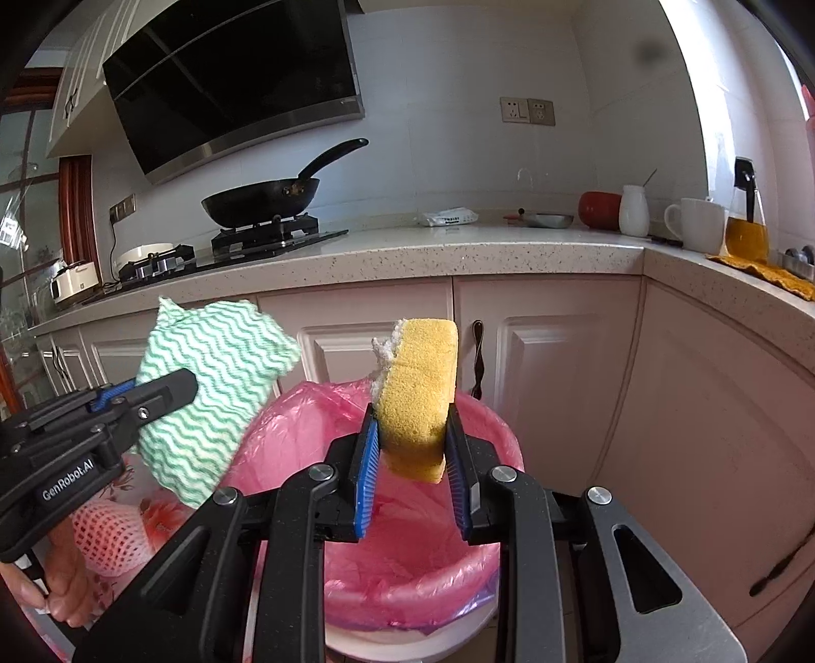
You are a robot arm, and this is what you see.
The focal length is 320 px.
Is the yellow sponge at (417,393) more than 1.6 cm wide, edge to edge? yes
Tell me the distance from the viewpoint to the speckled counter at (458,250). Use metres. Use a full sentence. Looking through the camera, the speckled counter at (458,250) is about 0.367 m away.
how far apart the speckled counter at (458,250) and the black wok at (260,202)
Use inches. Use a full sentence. The real-world distance between the speckled counter at (458,250) and the black wok at (260,202) is approximately 18.8 in.
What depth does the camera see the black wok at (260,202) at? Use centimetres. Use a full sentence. From the viewpoint of this photo, the black wok at (260,202) is 58.1 cm away.
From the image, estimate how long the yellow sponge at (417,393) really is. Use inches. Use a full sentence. At full length, the yellow sponge at (417,393) measures close to 2.7 in.
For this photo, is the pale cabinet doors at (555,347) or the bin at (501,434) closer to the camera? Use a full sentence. In the depth comparison of the pale cabinet doors at (555,347) and the bin at (501,434), the closer one is the bin.
